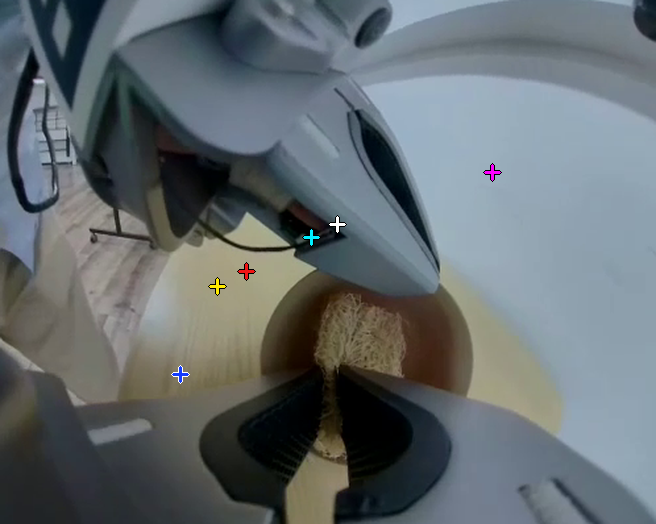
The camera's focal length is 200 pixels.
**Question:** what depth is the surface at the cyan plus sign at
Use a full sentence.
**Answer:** In camera coordinates, the surface at the cyan plus sign has a depth of 0.064 m.

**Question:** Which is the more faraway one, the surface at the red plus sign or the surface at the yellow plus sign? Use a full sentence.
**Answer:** Comparing the surface at the yellow plus sign and the surface at the red plus sign, the more distant object is the surface at the red plus sign.

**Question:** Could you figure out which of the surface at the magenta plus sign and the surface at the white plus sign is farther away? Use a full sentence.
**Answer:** Seen from the camera, of the surface at the magenta plus sign and the surface at the white plus sign the further one is the surface at the magenta plus sign.

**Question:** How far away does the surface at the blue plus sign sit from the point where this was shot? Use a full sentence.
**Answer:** The surface at the blue plus sign has a depth from the camera of 0.105 m.

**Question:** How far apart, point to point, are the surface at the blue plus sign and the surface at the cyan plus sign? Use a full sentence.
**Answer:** Going straight from the surface at the blue plus sign to the surface at the cyan plus sign covers 0.133 m.

